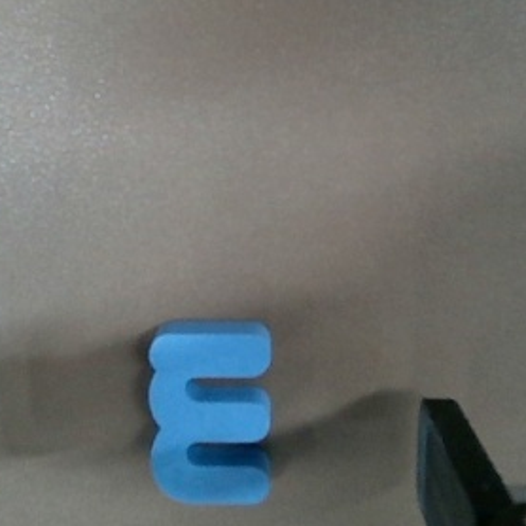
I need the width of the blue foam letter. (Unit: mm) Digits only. 24
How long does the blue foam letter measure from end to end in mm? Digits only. 38
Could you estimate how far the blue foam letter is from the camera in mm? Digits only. 150
